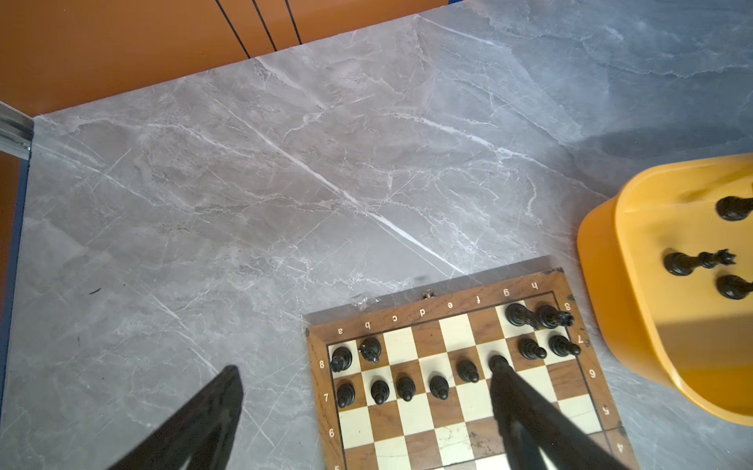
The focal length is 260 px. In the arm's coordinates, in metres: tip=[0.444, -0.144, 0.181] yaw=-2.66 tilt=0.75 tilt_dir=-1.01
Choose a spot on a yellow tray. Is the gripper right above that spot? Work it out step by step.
Yellow tray: at (678, 333)
Where the gripper would land: (377, 341)
Error right in the image ~ 0.260 m
Error up in the image ~ 0.005 m
Image right, in the arm's axes = (cos(yaw), sin(yaw)) = (cos(-2.66), sin(-2.66)) = (-0.886, -0.463)
Image up, in the arm's axes = (-sin(yaw), cos(yaw)) = (0.463, -0.886)
Move = error right * image right + error up * image up = 0.260 * (-0.886, -0.463) + 0.005 * (0.463, -0.886) = (-0.228, -0.125) m
Target = tip + move = (0.444, -0.144) + (-0.228, -0.125) = (0.216, -0.269) m
Distance to move = sqrt((-0.228)**2 + (-0.125)**2) = 0.260 m
Lined up (within 0.02 m)? 0.260 >= 0.02, so no
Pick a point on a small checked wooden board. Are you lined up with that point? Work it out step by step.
Small checked wooden board: at (422, 433)
Where the gripper would land: (377, 341)
Error right in the image ~ 0.035 m
Error up in the image ~ -0.066 m
Image right, in the arm's axes = (cos(yaw), sin(yaw)) = (cos(-2.66), sin(-2.66)) = (-0.886, -0.463)
Image up, in the arm's axes = (-sin(yaw), cos(yaw)) = (0.463, -0.886)
Move = error right * image right + error up * image up = 0.035 * (-0.886, -0.463) + (-0.066) * (0.463, -0.886) = (-0.062, 0.042) m
Target = tip + move = (0.444, -0.144) + (-0.062, 0.042) = (0.382, -0.102) m
Distance to move = sqrt((-0.062)**2 + 0.042**2) = 0.075 m
Lined up (within 0.02 m)? 0.075 >= 0.02, so no
